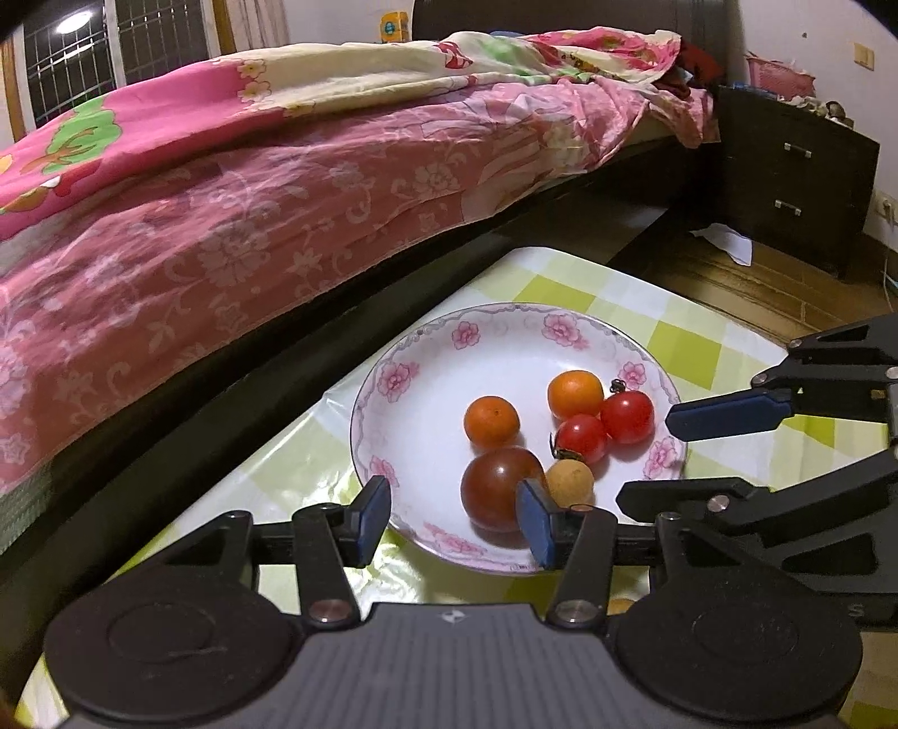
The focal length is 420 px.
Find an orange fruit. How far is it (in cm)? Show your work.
Location: (491, 419)
Opposite edges: (463, 422), (519, 422)
Size in pixels = 519 − 463 = 56 px
Physical size ≈ 3.0 cm
Distance = focal length × physical size ÷ size in pixels = 420 × 3.0 ÷ 56 = 22.5 cm
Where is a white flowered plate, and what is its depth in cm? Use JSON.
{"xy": [506, 350], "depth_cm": 27.9}
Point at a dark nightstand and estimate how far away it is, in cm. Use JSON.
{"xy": [784, 188], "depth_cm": 85.5}
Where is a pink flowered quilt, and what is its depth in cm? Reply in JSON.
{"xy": [132, 277], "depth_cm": 17.0}
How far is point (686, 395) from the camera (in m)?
0.253
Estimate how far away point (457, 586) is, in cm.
18.8
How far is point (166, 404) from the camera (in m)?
0.205
